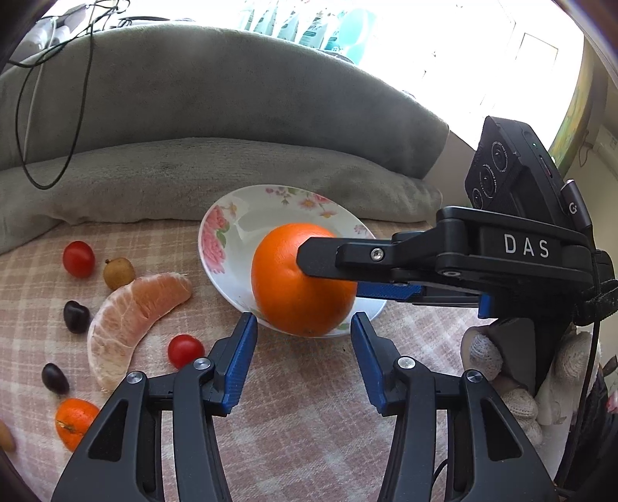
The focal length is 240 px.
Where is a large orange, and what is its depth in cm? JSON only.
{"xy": [299, 304], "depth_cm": 11.0}
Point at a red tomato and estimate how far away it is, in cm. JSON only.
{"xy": [185, 349], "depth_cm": 12.7}
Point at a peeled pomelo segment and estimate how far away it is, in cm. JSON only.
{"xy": [136, 306], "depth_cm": 13.3}
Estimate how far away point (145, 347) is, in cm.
13.2
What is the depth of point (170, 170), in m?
0.18
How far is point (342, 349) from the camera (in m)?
0.19
